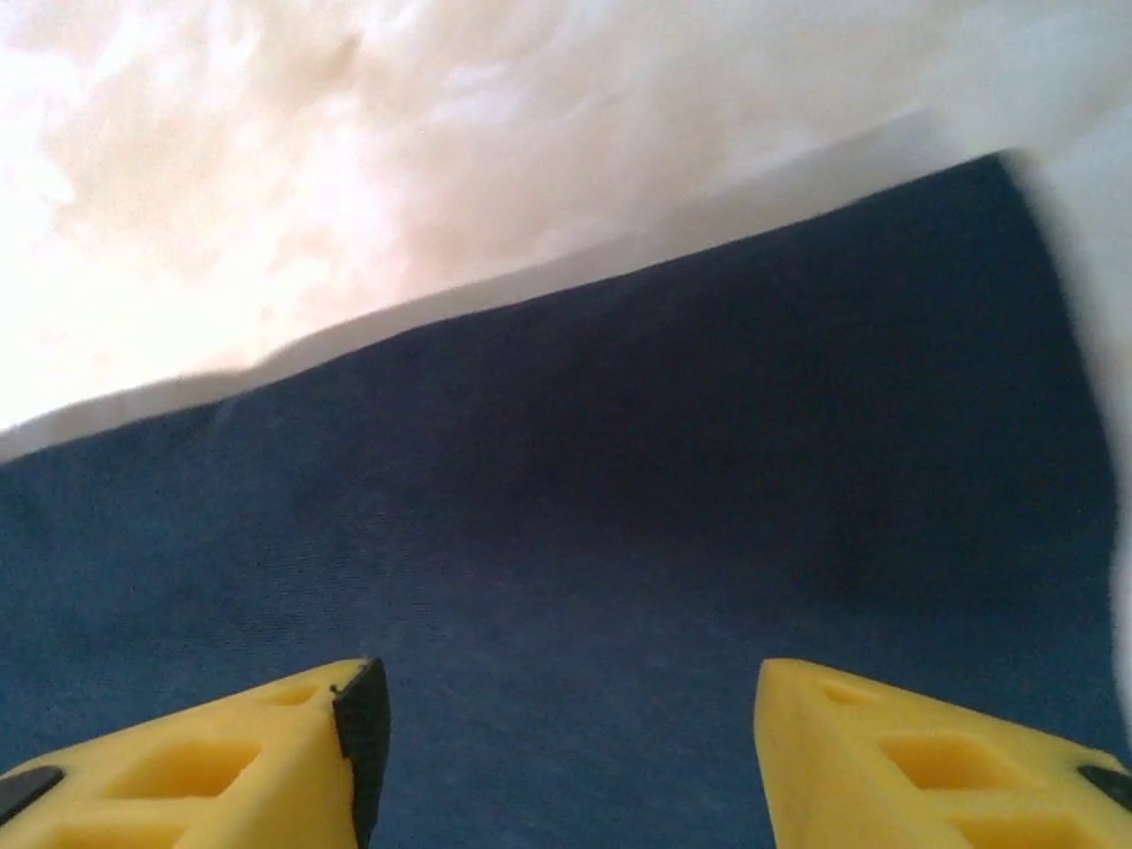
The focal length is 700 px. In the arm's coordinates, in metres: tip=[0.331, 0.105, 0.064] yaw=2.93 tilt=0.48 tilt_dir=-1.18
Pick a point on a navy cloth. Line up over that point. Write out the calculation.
Navy cloth: pixel (810, 441)
Going straight down, the gripper lands at: (634, 597)
Gap right in the image ~ 0.032 m
Gap up in the image ~ 0.031 m
Image right, in the arm's axes = (cos(yaw), sin(yaw)) = (cos(2.93), sin(2.93)) = (-0.978, 0.210)
Image up, in the arm's axes = (-sin(yaw), cos(yaw)) = (-0.210, -0.978)
Move = gap right * image right + gap up * image up = 0.032 * (-0.978, 0.210) + 0.031 * (-0.210, -0.978) = (-0.038, -0.024) m
Target = tip + move = (0.331, 0.105) + (-0.038, -0.024) = (0.293, 0.081) m
Distance to move = sqrt((-0.038)**2 + (-0.024)**2) = 0.045 m
Lined up before the move (within 0.02 m)? 0.045 >= 0.02, so no
